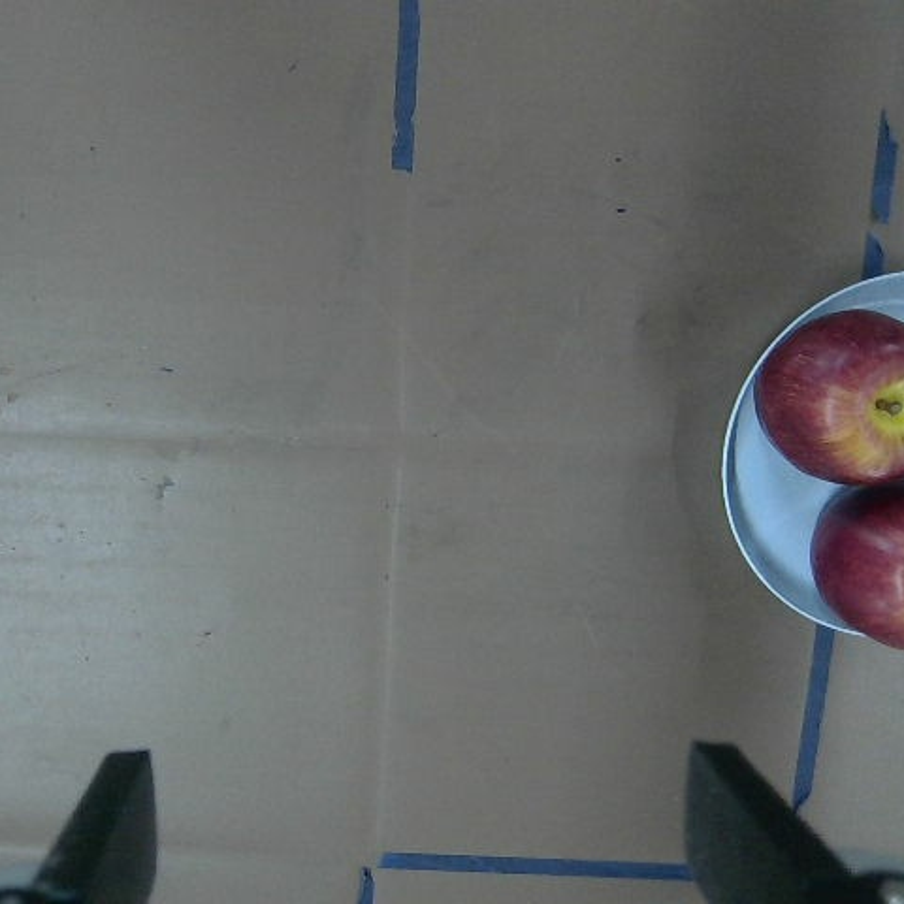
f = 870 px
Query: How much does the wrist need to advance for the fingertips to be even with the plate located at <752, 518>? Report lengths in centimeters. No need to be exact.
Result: 29 cm
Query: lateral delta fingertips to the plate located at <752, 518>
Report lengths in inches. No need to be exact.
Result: 8 in right
